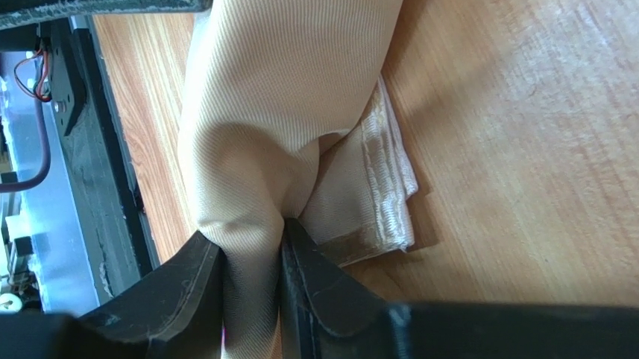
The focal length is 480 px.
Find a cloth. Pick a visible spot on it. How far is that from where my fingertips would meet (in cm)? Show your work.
Where the fingertips would meet: pixel (250, 226), depth: about 14.9 cm
Cloth: pixel (290, 154), depth: about 11.9 cm
Ahead = object depth - fingertip depth = 11.9 - 14.9 = -3.0 cm
Right of the fingertips: about 1.0 cm
Down from the fingertips: about -2.1 cm
Straight-line distance = sqrt(ahead^2 + right^2 + down^2) = sqrt((-3.0)^2 + 1.0^2 + (-2.1)^2) = 3.8 cm
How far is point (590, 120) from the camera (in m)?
0.080
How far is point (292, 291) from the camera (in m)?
0.090
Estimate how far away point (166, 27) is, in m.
0.218
